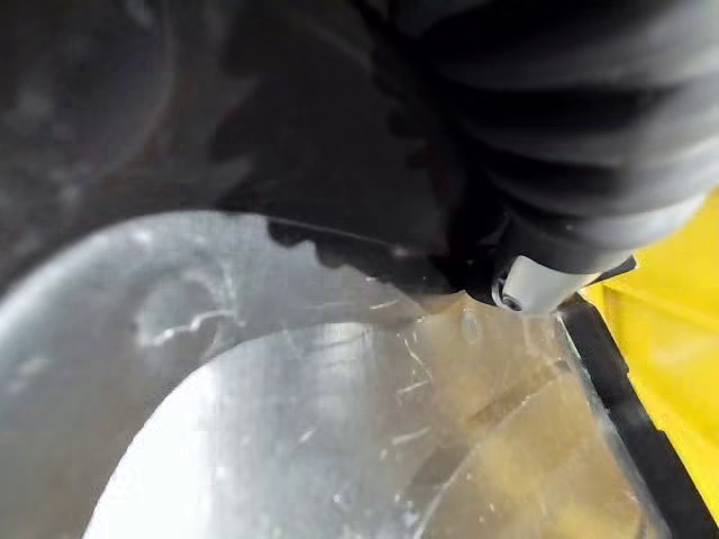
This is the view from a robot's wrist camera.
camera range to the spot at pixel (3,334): 6.7 cm
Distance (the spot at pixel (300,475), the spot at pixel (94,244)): 8.0 cm
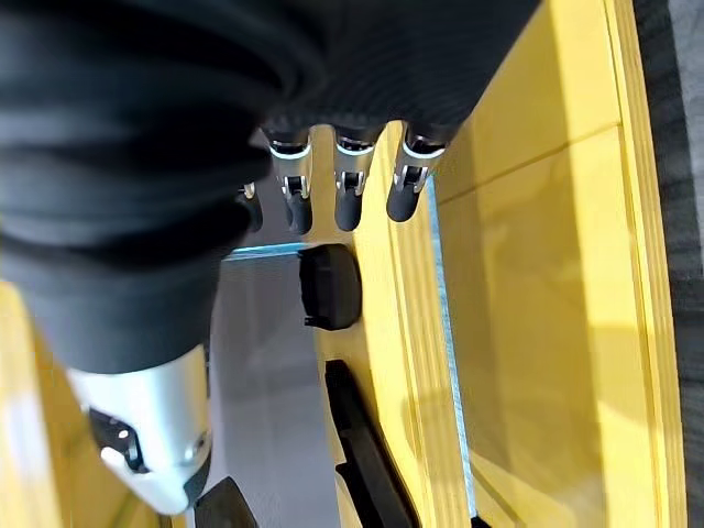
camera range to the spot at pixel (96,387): 7.6 cm
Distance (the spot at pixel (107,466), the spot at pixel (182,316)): 25.9 cm
